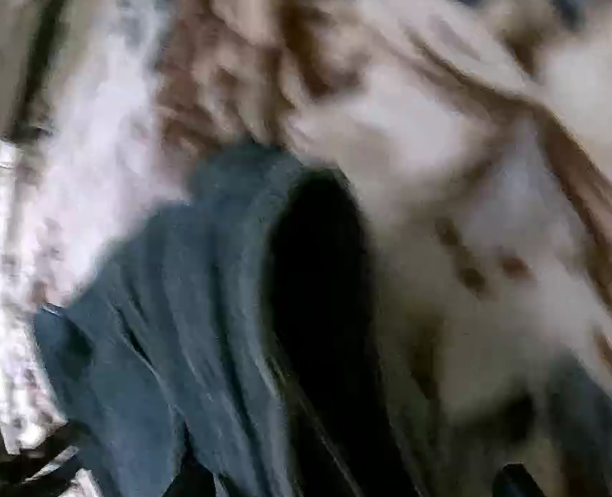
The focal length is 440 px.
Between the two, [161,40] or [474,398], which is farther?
[161,40]

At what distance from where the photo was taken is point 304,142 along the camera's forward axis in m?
0.190

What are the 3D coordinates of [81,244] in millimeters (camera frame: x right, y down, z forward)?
(-200, -14, 361)

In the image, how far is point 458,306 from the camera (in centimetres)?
14.8

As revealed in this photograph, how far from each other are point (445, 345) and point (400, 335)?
19 millimetres

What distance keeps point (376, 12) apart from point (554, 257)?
0.392ft

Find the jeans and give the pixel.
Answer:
(242, 368)

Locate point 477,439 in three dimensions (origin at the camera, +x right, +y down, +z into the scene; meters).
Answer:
(0.063, 0.068, 0.141)

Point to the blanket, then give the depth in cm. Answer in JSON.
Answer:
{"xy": [605, 169], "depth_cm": 11.4}

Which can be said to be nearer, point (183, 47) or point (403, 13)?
point (403, 13)

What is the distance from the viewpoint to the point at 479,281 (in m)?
0.143

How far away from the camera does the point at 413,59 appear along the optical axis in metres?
0.156

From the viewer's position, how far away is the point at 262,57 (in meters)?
0.204

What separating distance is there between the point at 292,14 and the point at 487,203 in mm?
130

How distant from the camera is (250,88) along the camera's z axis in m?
0.210

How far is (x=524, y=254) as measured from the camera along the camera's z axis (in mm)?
133

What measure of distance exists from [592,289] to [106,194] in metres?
0.318

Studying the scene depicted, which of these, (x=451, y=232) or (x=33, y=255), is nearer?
(x=451, y=232)

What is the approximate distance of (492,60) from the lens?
13.7 cm
